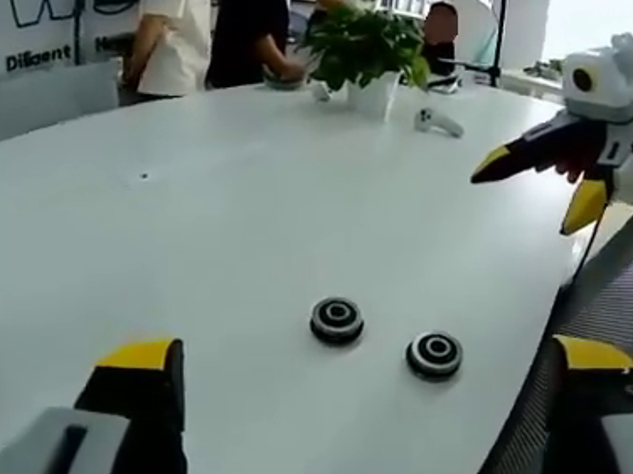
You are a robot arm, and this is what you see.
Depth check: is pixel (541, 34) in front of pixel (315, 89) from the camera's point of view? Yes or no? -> No.
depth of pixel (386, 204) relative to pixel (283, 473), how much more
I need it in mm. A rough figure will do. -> Approximately 304 millimetres.
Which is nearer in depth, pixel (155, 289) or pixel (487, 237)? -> Pixel (155, 289).
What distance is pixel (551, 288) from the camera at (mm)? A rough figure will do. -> Approximately 333 millimetres.
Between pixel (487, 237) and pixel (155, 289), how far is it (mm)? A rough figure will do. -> Approximately 398 millimetres.
